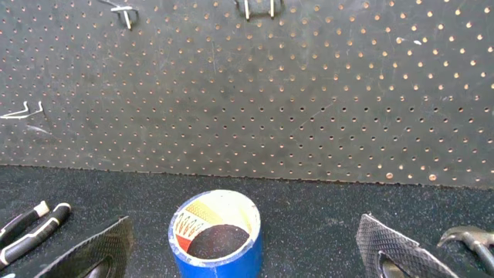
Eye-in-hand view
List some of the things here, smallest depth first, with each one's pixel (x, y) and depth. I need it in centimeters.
1. metal claw hammer: [478, 241]; 23.9 cm
2. blue tape roll: [204, 210]; 26.8 cm
3. black pegboard: [380, 91]; 30.2 cm

